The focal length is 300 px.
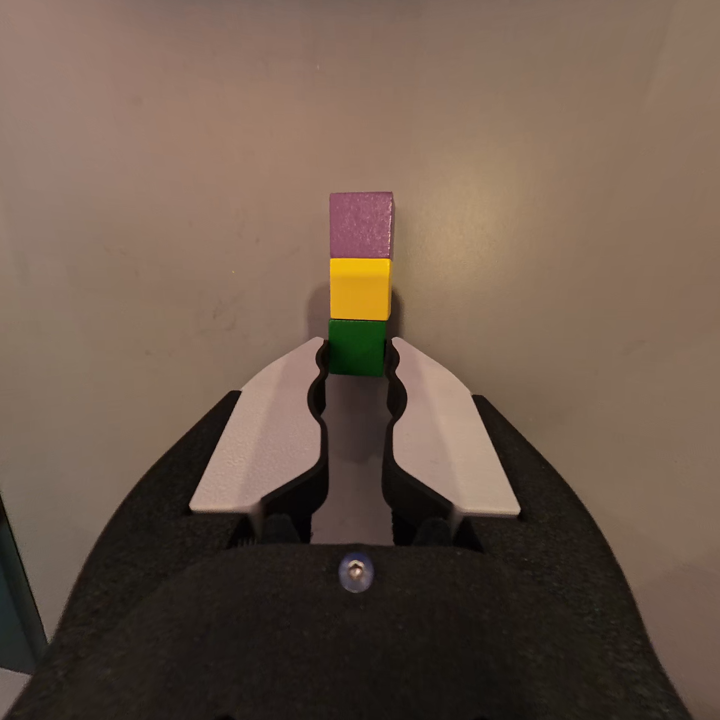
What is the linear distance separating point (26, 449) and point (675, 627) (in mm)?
427

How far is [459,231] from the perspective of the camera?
13.8 cm

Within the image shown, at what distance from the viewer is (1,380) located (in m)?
0.20

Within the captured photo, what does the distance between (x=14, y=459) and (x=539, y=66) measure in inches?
14.99

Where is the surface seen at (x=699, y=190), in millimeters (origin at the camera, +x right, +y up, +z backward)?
(137, 68, -122)

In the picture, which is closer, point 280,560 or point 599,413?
point 280,560

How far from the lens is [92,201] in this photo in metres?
0.16

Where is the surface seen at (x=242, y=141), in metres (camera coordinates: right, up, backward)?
(-0.055, 0.102, -0.141)

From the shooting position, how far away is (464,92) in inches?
4.91

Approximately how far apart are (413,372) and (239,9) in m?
0.17

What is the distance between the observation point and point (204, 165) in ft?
0.48

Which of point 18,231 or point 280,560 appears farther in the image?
point 18,231

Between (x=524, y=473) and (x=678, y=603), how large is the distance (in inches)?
8.06

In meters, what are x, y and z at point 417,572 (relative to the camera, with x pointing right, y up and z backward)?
(0.009, -0.035, -0.049)

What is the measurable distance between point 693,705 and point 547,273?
0.28m

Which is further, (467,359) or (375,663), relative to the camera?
(467,359)

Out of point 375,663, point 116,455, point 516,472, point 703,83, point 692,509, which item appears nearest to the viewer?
point 375,663

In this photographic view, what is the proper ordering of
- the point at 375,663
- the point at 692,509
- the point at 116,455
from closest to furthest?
the point at 375,663 < the point at 692,509 < the point at 116,455

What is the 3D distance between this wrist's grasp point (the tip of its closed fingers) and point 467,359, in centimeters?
5.6

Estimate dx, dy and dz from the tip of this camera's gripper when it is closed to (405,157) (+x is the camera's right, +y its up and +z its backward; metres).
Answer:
(0.021, 0.082, 0.011)

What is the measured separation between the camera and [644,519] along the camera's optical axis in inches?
6.32

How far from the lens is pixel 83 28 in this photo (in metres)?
0.14

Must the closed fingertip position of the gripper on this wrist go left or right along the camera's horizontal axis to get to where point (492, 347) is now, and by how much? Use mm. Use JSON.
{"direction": "right", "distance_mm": 67}

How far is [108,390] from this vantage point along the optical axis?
189mm

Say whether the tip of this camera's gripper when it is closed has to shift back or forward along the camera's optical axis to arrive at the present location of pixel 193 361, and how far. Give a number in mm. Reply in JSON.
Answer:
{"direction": "forward", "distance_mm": 31}

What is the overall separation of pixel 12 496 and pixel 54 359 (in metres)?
0.13

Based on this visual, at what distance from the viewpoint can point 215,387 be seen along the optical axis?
177 mm
